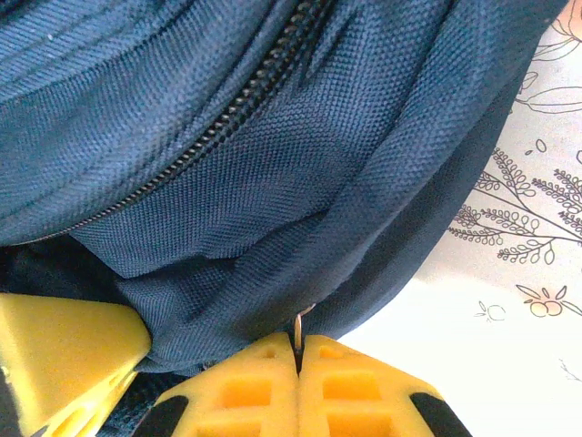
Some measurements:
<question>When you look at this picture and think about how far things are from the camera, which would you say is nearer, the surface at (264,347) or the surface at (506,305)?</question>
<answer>The closer one is the surface at (264,347).</answer>
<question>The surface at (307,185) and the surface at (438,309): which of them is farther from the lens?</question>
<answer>My answer is the surface at (438,309).</answer>
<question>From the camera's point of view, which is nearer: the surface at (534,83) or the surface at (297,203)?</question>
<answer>The surface at (297,203), it seems.</answer>
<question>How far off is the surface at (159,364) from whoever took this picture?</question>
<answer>Roughly 9.9 centimeters from the viewpoint.</answer>
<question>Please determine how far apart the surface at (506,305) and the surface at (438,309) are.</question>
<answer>Best guess: 2.3 centimeters.</answer>
